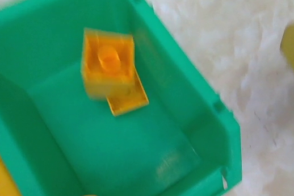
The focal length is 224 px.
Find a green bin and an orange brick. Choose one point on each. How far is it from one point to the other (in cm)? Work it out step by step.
Green bin: pixel (214, 130), depth ≈ 14.7 cm
Orange brick: pixel (108, 64), depth ≈ 16.7 cm
Gap across the image ≈ 9.0 cm
Depth gap = 16.7 − 14.7 = 2.0 cm
Straight-line distance = √(gap across the image² + depth gap²) = √(9.0² + 2.0²) = 9.2 cm
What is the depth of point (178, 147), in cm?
20.5
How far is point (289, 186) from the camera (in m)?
0.209
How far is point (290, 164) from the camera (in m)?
0.213
